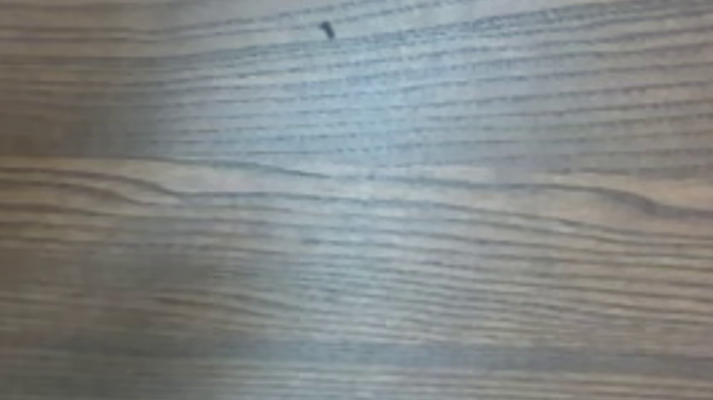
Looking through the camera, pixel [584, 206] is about 14.8 inches away.
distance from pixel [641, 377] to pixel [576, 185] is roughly 3.4 inches
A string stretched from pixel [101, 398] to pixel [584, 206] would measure 8.4 inches.
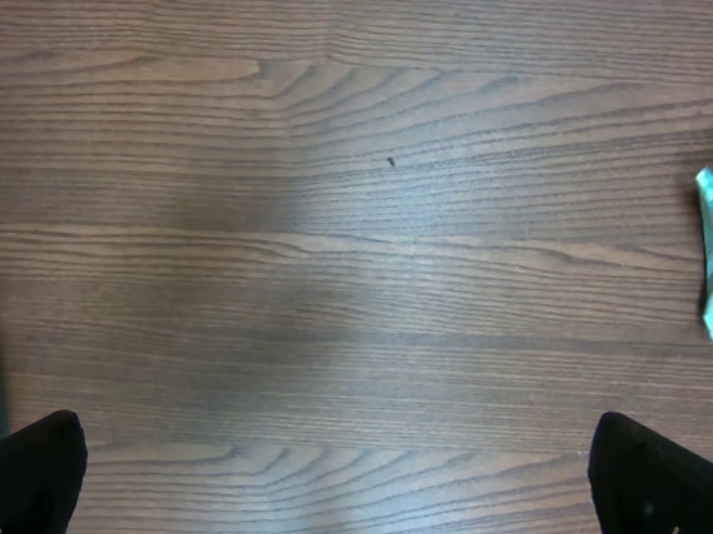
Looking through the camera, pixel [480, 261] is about 14.3 inches away.
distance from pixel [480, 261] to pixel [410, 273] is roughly 2.1 inches
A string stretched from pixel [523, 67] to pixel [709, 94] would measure 5.5 inches.
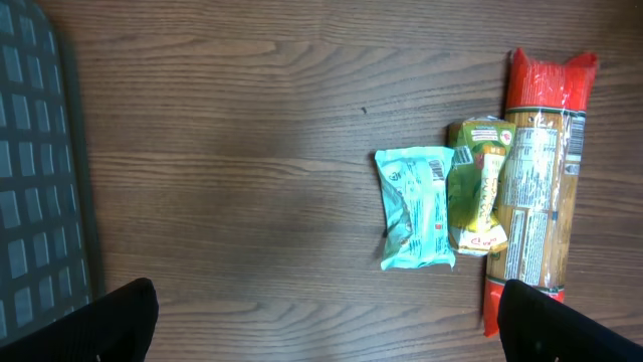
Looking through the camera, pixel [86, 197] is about 13.7 inches away.
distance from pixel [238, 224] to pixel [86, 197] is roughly 6.5 inches
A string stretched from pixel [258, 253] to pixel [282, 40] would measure 9.1 inches.
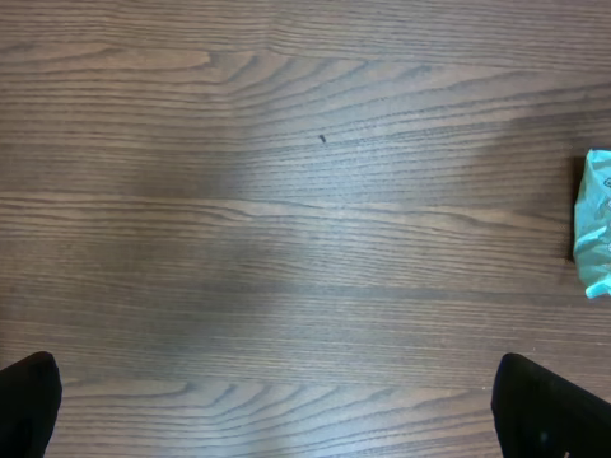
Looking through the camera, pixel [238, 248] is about 13.8 inches away.
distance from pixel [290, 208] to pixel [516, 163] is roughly 7.8 inches
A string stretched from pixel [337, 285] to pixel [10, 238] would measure 11.2 inches.
